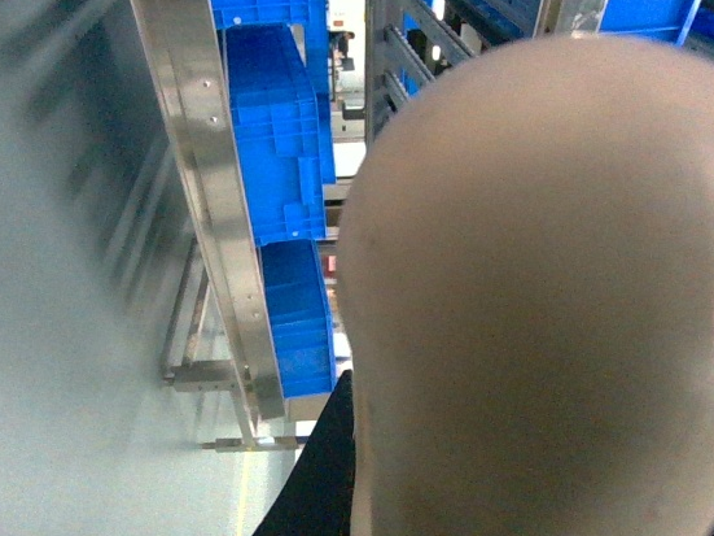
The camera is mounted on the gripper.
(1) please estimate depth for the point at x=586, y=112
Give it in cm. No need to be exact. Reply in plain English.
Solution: The estimated depth of the point at x=586, y=112 from the camera is 5 cm.
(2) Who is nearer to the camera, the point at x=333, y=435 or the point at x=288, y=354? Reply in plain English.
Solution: Comparing the point at x=333, y=435 with the point at x=288, y=354, the nearer to the camera is the point at x=333, y=435.
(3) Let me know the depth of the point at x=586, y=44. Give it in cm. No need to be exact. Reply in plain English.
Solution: The point at x=586, y=44 appears at a camera distance of 6 cm.
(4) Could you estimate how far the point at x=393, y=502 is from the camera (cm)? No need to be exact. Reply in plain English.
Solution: Measured from the camera, the point at x=393, y=502 is 7 cm away.
